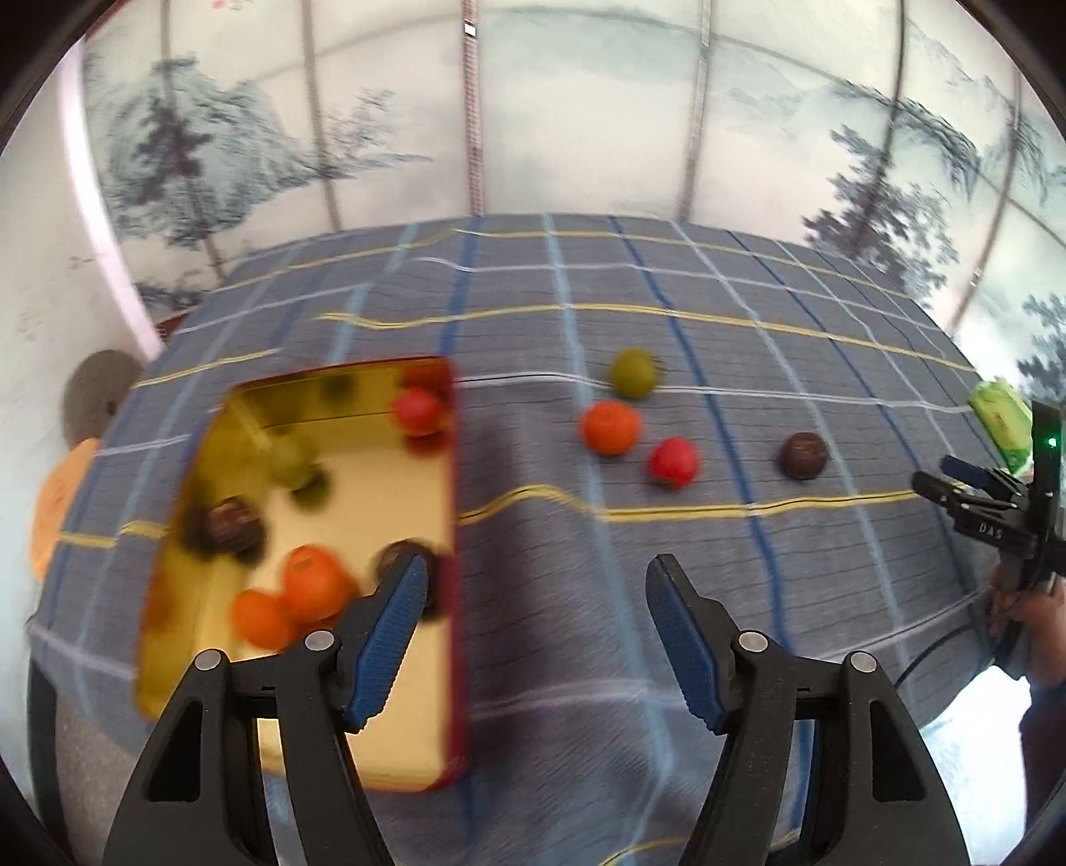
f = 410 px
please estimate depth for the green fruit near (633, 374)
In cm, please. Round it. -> 28 centimetres or so.
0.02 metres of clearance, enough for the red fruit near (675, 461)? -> nope
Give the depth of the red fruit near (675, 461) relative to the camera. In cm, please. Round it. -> That's 23 centimetres.
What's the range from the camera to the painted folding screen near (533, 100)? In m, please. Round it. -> 0.63 metres or so.
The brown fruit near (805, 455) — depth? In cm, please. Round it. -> I'd estimate 24 centimetres.
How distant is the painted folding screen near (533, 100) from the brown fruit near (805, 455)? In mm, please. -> Around 853 millimetres, point to point.
